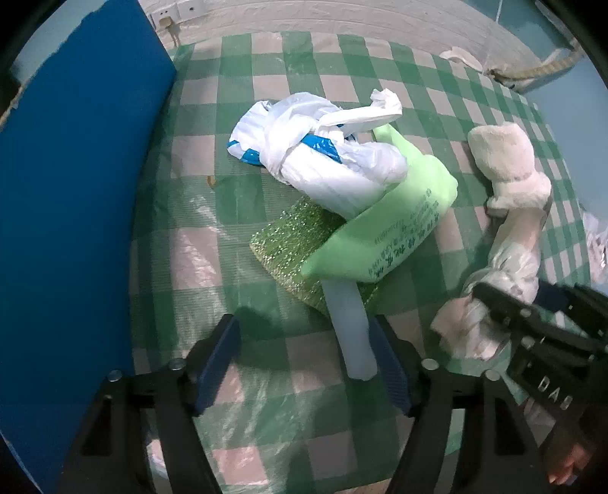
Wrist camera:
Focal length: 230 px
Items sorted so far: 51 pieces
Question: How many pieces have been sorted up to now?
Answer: 51 pieces

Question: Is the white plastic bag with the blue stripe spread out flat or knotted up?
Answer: Knotted up

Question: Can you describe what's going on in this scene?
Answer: A black two-fingered gripper is reaching over a table covered with a green and white checkered cloth. In front of it is a small pile with a bunched-up white and blue plastic bag, a light green printed plastic item, a glittery green pad and a pale stick-like piece. A blue panel stands on the left, and another whitish wrapped object lies on the right.

Question: Does the knotted white-and-blue plastic bag @ x=323, y=160 appear closer to the camera than the glittery green sponge @ x=292, y=247 in this picture?
Answer: Yes.

Question: Based on this photo, what's the distance between the knotted white-and-blue plastic bag @ x=323, y=160 and the glittery green sponge @ x=292, y=247? Roughly is fine. Tell me briefly.
Answer: Close to 0.05 m.

Question: Give me the range from the camera to point x=181, y=290. Roughly is fine. Answer in a sentence.
Answer: It's 0.12 m away.

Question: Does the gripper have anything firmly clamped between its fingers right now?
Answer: No, the fingers are open

